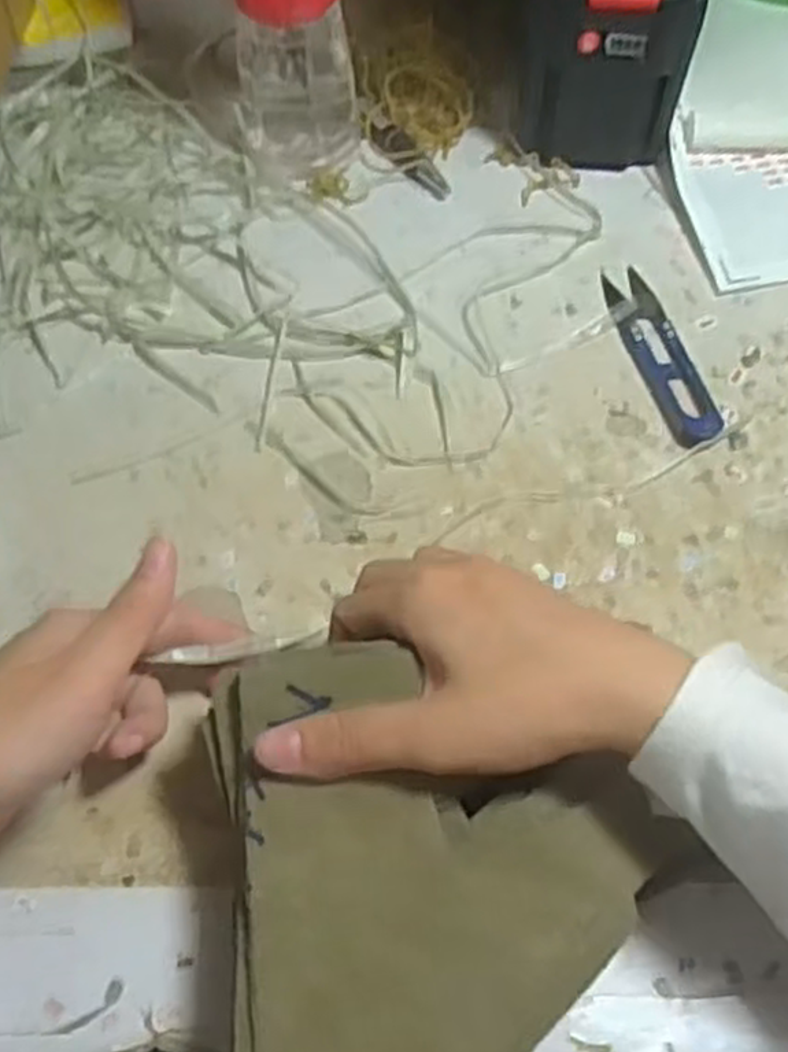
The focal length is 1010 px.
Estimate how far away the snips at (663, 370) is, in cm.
45.6
